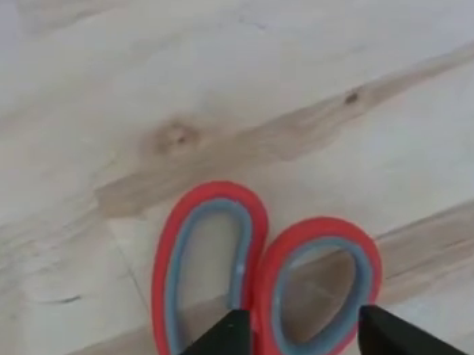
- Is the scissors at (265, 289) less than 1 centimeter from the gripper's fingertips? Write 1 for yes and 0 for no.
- 0
